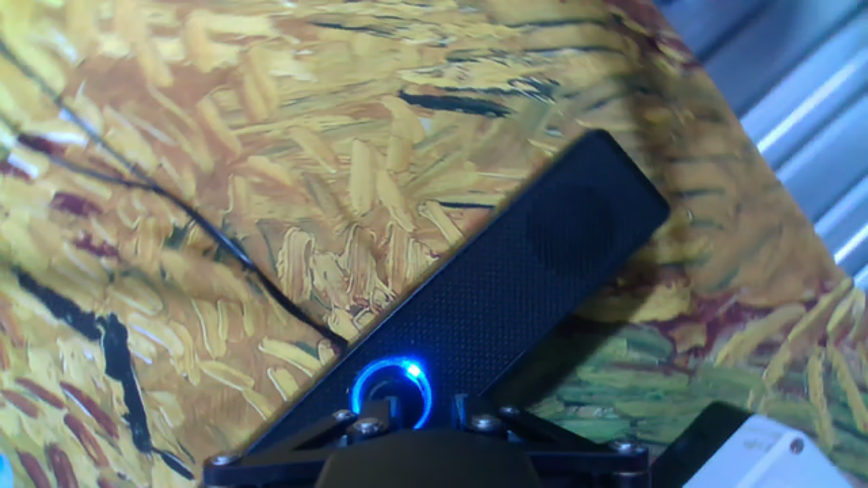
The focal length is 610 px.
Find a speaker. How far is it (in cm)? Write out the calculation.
Location: (448, 340)
Edge pixels: (419, 285), (501, 375)
Span in the image = √((501 - 419)² + (375 - 285)²) = 122 px
True span ≈ 5.6 cm
Distance = focal length · true span / span in the image = 610 · 5.6 / 122 = 28.0 cm
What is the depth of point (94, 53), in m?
0.32
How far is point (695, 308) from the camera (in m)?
0.34
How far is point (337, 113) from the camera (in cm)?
32.7
